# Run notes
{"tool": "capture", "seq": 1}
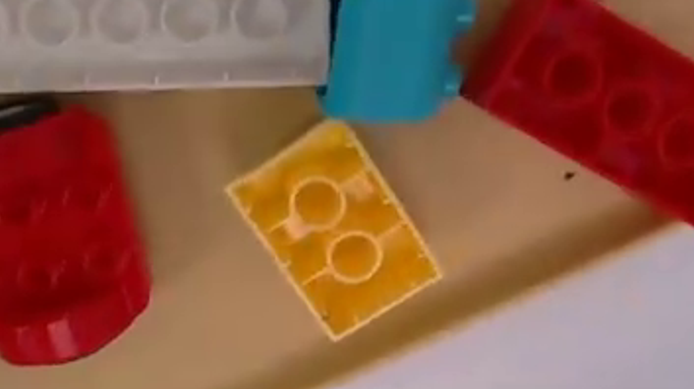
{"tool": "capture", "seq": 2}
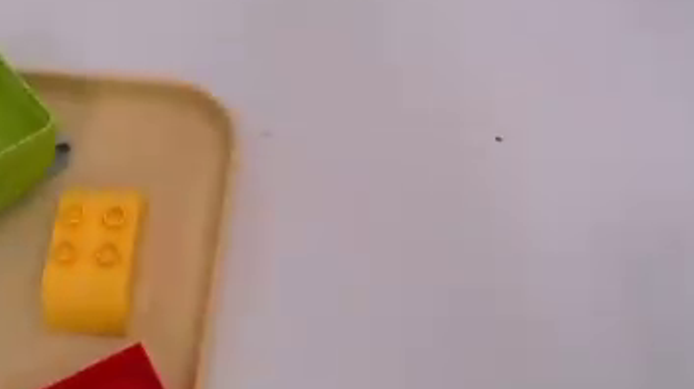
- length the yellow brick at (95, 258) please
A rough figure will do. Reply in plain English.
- That's around 0.06 metres.
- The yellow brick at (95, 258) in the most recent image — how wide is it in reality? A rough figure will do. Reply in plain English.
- Approximately 0.03 metres.
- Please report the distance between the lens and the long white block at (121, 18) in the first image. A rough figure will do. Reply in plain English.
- Estimated at 0.18 metres.
